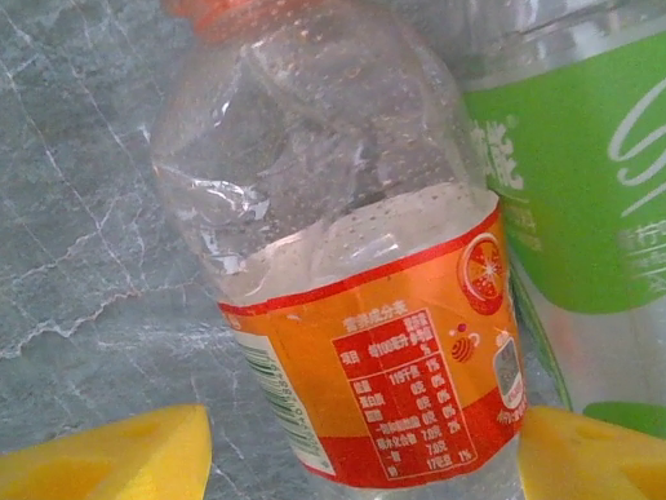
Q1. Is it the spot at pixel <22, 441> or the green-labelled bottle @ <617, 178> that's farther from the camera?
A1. the spot at pixel <22, 441>

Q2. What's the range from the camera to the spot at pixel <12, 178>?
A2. 5.5 inches

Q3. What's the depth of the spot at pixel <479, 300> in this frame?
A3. 3.4 inches

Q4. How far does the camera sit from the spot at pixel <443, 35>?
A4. 4.8 inches

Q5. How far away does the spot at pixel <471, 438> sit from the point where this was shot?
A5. 3.5 inches

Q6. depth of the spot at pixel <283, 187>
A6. 3.4 inches

